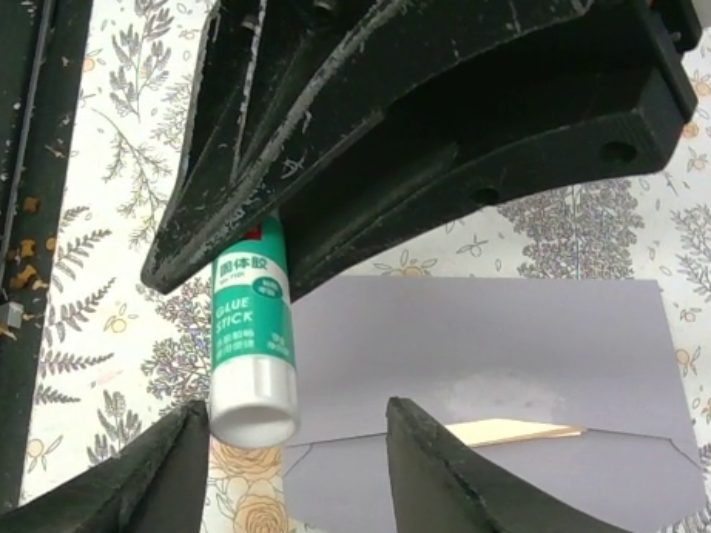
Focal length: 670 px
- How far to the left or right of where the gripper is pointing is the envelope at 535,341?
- right: 13 cm
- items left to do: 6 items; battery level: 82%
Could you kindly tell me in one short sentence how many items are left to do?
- There are 6 items left to do.
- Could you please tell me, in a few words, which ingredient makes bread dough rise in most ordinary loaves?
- Yeast
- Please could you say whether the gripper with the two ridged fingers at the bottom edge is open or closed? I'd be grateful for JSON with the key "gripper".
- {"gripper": "open"}
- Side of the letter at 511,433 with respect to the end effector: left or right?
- right
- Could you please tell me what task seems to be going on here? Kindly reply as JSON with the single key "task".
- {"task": "using a glue stick to seal an envelope"}
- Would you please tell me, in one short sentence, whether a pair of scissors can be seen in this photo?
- No, there are no scissors to be seen in this photo.
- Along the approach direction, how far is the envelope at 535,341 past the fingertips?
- 15 cm
